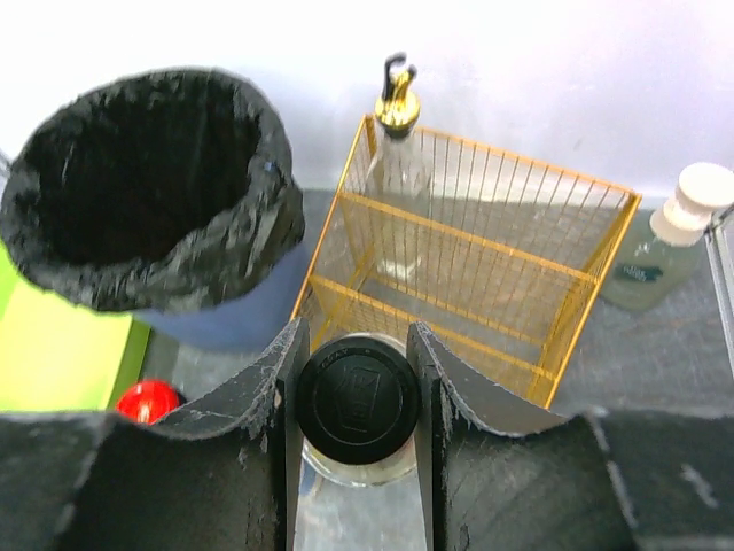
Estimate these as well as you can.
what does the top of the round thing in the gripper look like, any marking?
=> It has a raised, logo-like marking in the middle.
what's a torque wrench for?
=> It tightens a bolt or nut to a specific torque.
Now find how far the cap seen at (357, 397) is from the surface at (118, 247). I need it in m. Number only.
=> 0.491
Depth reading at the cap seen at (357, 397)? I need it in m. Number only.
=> 0.110
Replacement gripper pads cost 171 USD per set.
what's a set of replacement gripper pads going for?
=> A set costs 171 USD.
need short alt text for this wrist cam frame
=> A robot gripper holds a round black lid above a table with a yellow wire rack and a lined bin.
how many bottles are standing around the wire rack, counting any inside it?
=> two bottles
